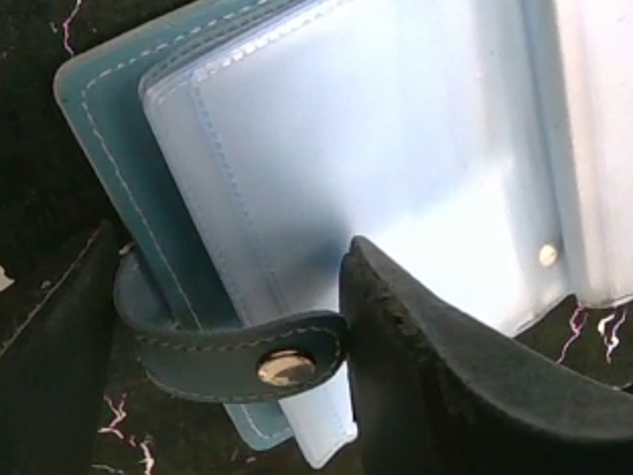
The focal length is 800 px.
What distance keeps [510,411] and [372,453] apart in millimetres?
49

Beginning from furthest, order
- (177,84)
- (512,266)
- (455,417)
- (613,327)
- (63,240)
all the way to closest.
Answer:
(613,327)
(512,266)
(63,240)
(177,84)
(455,417)

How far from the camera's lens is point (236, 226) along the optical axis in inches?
5.42

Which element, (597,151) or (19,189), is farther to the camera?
(597,151)

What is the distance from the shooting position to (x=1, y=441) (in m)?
0.079

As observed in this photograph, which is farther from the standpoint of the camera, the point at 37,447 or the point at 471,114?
the point at 471,114

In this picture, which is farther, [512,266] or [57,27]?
[512,266]

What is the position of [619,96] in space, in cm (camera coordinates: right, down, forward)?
(5.7, -2.7, 15.4)

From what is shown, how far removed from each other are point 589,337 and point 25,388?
0.161 metres

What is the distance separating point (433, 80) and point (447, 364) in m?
0.066

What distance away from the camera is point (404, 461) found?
0.313 ft

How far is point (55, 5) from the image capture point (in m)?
0.120

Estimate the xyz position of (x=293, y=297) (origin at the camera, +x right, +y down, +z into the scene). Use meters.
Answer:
(-0.005, 0.011, 0.151)

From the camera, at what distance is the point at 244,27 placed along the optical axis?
12.4 cm

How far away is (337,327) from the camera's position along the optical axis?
130 mm

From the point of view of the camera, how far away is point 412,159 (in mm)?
146

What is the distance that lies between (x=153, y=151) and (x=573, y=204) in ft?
0.281

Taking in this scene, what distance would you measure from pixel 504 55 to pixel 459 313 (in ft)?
0.191

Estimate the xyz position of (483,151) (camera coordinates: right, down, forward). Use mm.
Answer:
(31, -16, 152)

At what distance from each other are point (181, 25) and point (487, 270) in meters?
0.082

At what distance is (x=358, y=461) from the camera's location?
20.9cm

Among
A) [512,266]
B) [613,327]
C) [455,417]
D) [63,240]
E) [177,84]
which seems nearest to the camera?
[455,417]

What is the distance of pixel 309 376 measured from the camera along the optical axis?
0.131 meters
